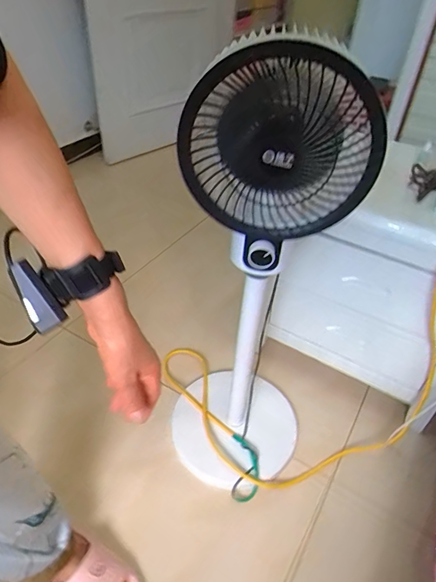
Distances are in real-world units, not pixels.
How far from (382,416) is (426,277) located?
1.240ft

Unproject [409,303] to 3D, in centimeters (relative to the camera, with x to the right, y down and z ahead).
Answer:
(35.9, 2.4, 78.6)

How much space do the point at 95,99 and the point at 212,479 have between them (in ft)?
5.063

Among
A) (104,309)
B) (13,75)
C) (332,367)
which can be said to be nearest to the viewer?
(13,75)

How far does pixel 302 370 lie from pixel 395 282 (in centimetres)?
36.8

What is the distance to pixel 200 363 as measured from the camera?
1.048 meters

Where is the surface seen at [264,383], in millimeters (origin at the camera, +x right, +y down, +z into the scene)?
(110, 220, 998)

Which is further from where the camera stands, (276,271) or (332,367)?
(332,367)

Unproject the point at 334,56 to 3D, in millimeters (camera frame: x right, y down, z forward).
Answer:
(106, -214, 384)

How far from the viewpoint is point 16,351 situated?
1066mm

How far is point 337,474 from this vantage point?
87.0 centimetres

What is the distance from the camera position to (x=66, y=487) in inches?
34.09

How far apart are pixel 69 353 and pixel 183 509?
1.583 ft

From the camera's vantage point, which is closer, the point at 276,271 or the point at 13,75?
the point at 13,75

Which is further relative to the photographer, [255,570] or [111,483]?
[111,483]

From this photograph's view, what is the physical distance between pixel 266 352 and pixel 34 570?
660mm

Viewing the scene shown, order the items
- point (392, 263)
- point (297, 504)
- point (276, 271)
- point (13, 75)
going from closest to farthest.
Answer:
1. point (13, 75)
2. point (276, 271)
3. point (392, 263)
4. point (297, 504)

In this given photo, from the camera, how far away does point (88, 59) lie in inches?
65.46

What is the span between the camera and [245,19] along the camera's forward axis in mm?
2060

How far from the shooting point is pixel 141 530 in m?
0.805

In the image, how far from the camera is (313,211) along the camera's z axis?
499mm

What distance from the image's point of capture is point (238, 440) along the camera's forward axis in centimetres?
88.6

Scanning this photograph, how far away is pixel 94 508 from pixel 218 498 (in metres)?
0.250
